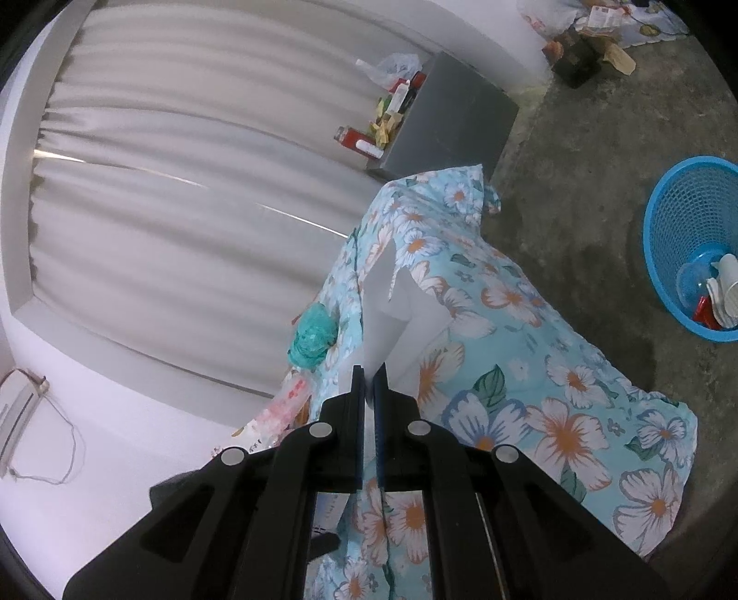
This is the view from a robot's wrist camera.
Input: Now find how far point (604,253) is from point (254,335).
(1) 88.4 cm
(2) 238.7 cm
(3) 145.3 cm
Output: 3
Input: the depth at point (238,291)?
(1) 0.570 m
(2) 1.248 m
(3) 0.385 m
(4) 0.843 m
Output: 2
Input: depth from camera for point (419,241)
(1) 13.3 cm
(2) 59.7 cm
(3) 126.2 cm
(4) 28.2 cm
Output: 4
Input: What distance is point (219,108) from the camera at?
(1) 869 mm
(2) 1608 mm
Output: 1
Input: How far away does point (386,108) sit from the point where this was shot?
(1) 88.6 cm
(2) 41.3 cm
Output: 1
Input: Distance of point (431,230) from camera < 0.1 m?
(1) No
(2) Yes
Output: 1
